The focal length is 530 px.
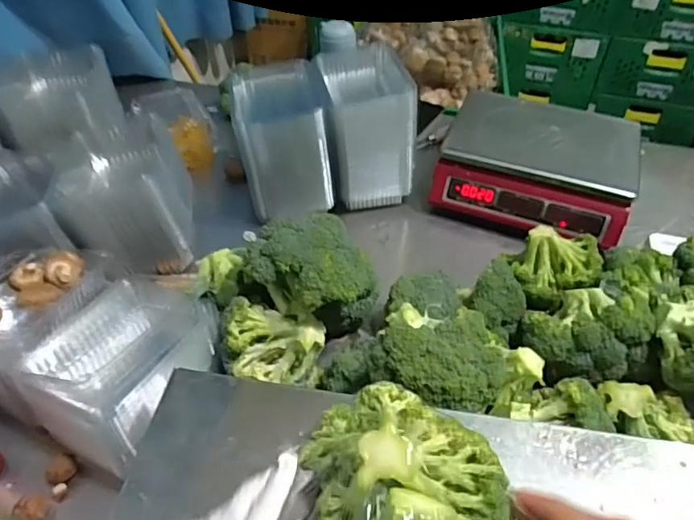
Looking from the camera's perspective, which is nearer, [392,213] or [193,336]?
[193,336]

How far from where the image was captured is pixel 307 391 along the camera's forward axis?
588 millimetres

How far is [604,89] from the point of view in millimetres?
1858

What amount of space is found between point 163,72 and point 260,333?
2.837ft

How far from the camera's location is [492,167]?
814 millimetres

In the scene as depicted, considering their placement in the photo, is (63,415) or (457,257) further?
(457,257)

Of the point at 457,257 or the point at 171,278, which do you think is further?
the point at 457,257

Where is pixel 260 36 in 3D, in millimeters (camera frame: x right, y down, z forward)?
(-270, -697, 1670)

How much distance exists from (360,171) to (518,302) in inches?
12.52

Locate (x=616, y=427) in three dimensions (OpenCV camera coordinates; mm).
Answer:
(263, 163, 523)

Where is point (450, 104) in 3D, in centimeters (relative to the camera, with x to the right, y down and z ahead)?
(22.2, -33.4, 114.7)

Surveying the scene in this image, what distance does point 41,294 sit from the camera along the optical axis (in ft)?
1.88

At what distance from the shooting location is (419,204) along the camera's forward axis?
2.958ft

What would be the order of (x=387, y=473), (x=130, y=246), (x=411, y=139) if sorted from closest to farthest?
(x=387, y=473), (x=130, y=246), (x=411, y=139)

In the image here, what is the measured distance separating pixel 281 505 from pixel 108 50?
101.7 centimetres

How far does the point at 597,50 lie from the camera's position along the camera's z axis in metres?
1.78

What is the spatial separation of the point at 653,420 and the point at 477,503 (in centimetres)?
29.1

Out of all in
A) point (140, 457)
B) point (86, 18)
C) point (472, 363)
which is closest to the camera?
point (140, 457)

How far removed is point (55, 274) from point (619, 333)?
62.2 cm

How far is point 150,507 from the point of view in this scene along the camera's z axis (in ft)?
1.33

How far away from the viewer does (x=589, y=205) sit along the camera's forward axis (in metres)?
0.79

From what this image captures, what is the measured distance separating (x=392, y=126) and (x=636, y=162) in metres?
0.37

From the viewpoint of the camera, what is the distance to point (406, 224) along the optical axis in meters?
0.86
